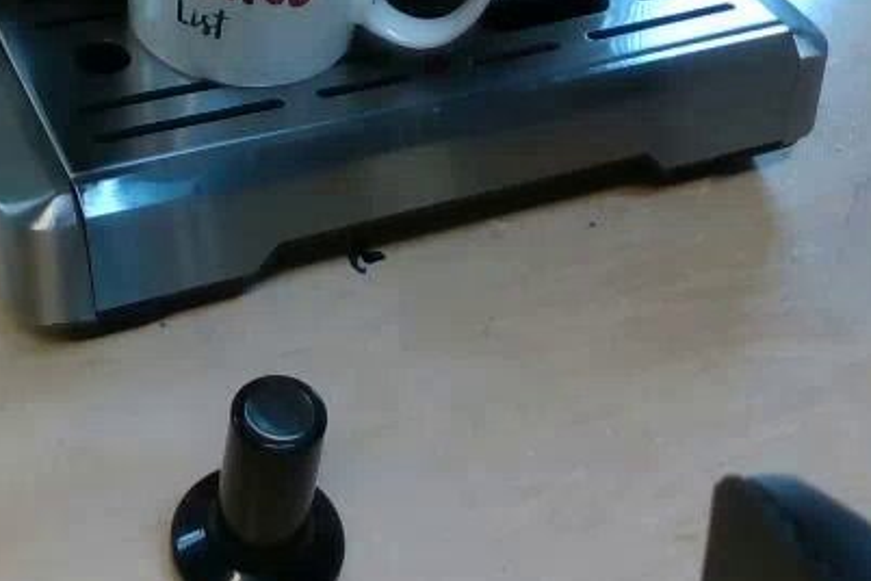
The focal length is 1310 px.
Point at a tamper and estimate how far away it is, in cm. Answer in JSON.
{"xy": [265, 493], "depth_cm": 33.6}
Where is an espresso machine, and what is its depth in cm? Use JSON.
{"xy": [18, 200], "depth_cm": 39.4}
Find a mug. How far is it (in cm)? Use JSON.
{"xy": [341, 7], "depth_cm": 42.7}
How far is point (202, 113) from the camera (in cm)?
42.4
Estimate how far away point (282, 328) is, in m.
0.440
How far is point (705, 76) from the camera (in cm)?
47.4
